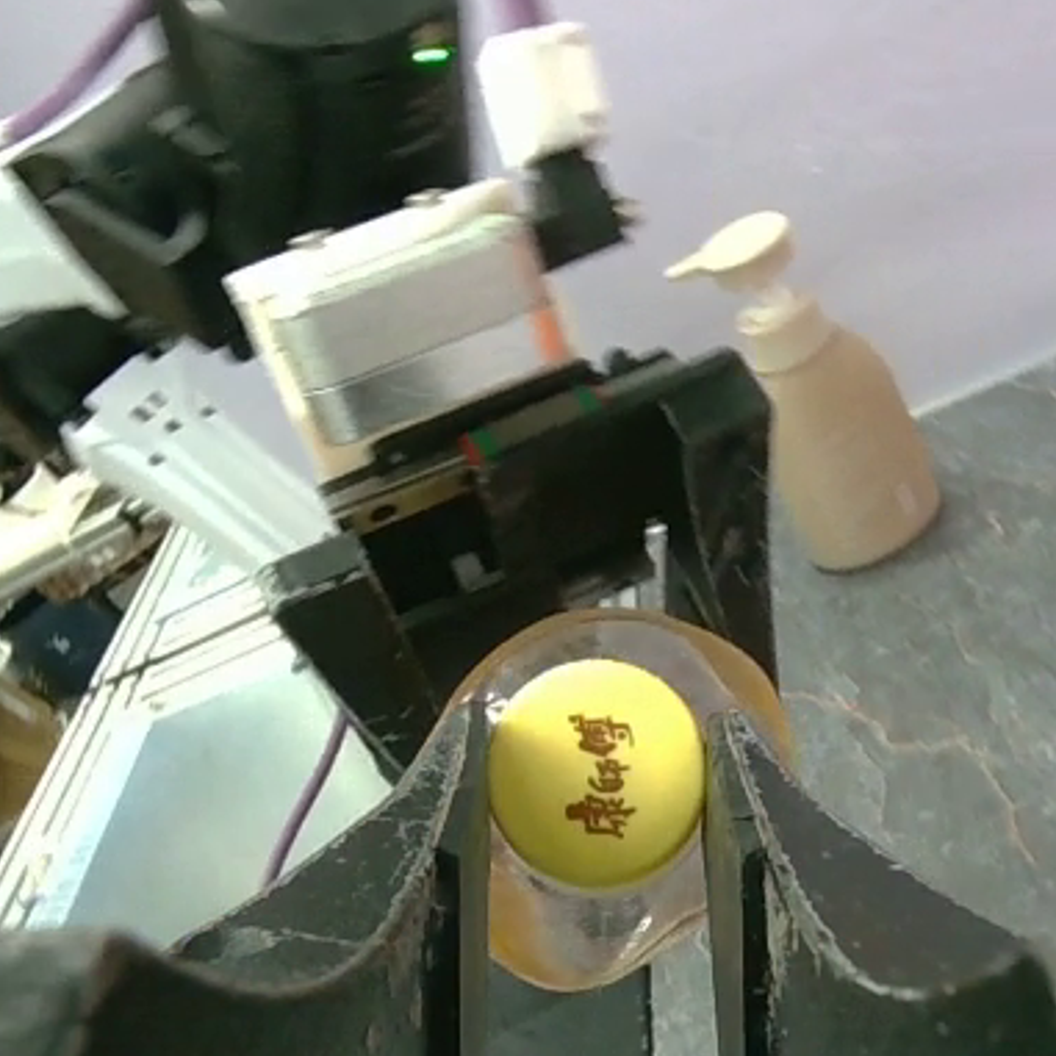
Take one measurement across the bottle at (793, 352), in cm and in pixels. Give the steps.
Real size ~ 20.7 cm
Opposite edges: (729, 224), (893, 552)
Size in the image = sqrt((893 - 729)**2 + (552 - 224)**2) = 367 px
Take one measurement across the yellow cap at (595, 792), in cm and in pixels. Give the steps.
Real size ~ 2.9 cm
Opposite edges: (595, 661), (595, 888)
Size in the image = 888 - 661 = 227 px
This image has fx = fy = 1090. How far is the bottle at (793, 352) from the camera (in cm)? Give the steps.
Depth = focal length * real size / size in the image = 1090 * 20.7 / 367 = 61.5 cm
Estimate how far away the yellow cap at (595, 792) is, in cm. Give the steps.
Depth = focal length * real size / size in the image = 1090 * 2.9 / 227 = 13.9 cm
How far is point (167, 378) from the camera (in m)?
0.510
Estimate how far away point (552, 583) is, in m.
0.257
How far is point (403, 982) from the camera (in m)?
0.070
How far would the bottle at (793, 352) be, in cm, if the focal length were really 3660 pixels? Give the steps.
Depth = focal length * real size / size in the image = 3660 * 20.7 / 367 = 206.4 cm
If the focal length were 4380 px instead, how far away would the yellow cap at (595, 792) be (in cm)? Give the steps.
Depth = focal length * real size / size in the image = 4380 * 2.9 / 227 = 56.0 cm
